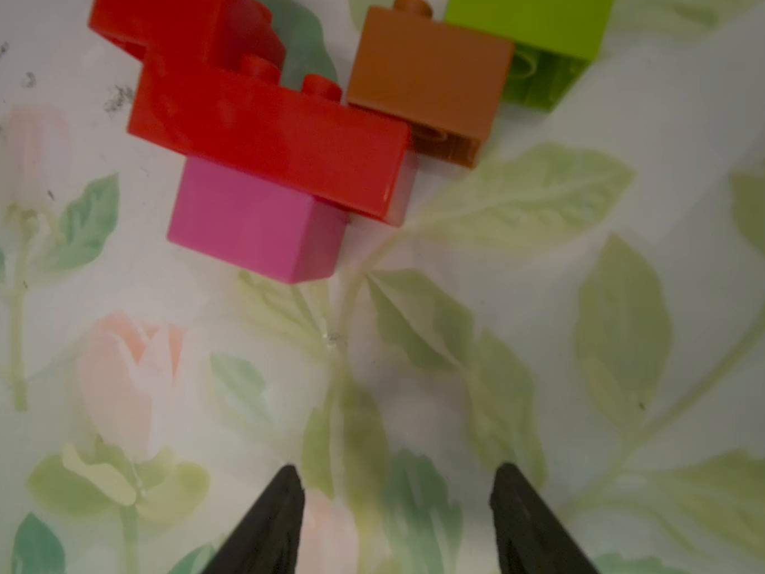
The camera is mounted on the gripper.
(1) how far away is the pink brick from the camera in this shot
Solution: 8.6 cm
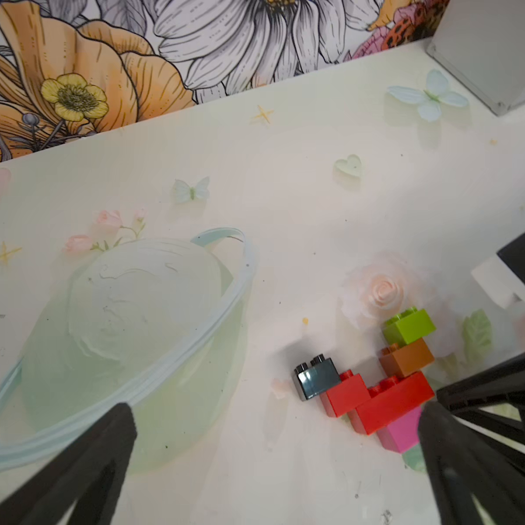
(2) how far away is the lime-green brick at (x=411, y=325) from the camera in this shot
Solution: 25.8 cm
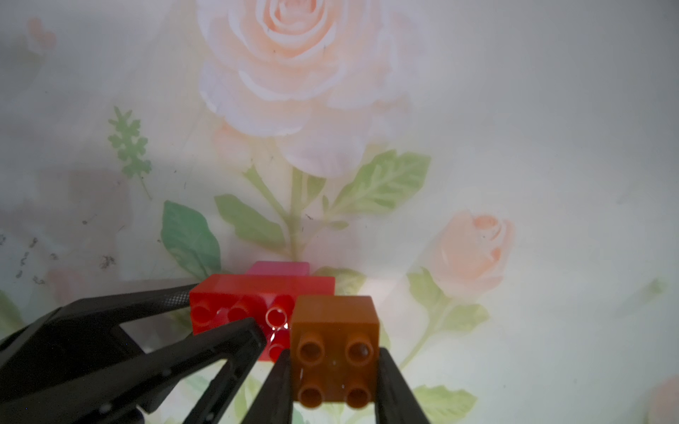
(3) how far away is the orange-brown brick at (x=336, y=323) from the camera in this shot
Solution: 8.2 cm
